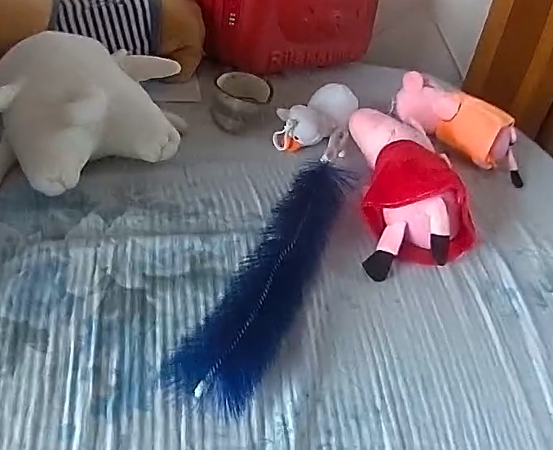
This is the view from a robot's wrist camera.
Give the depth of the red toy suitcase at 291,4 relative to the camera. Answer in inches. Number only. -> 26.9
Give the depth of the white plush animal at 75,118 relative to the camera. Answer in inches. Number only. -> 18.1
Give the depth of the dark blue feathery duster at 254,293 relative to the camera. Answer in inches. Number only. -> 15.9
Give the depth of the striped shirt at 108,16 relative to the camera. Answer in inches. Number only. -> 24.0
Give the depth of the orange dress at 466,118 relative to the camera. Answer in inches. Number only. -> 26.4
Give the depth of the small cup at 242,99 relative to the camera. Answer in inches. Number only. -> 23.9
20 inches: is the point at 14,407 farther than that from the camera? (yes/no) -> No.
Estimate the distance from the camera to the red dress at 413,187. Answer in inches. Number only. -> 18.7
